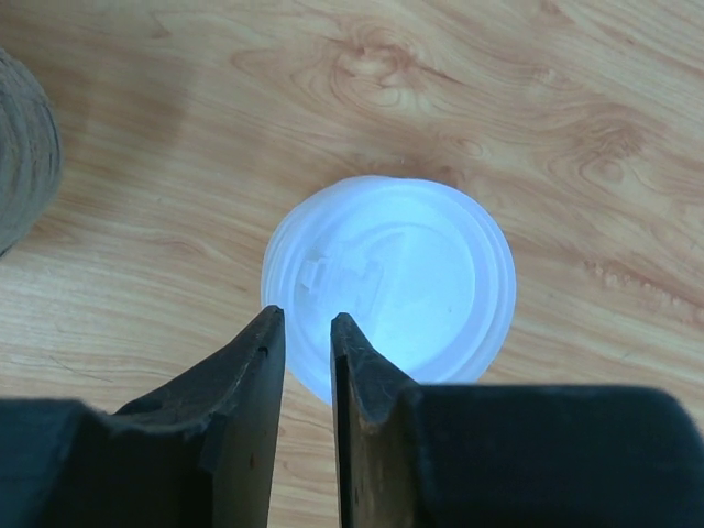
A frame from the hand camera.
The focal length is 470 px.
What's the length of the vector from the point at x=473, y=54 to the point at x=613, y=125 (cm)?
7.8 cm
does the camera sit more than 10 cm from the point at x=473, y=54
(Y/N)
Y
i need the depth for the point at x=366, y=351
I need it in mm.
Estimated at 106 mm.
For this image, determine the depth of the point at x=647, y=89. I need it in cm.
I'd estimate 22.6 cm.
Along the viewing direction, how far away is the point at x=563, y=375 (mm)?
Estimated at 259 mm.
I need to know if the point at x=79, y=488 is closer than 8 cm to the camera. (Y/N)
Y
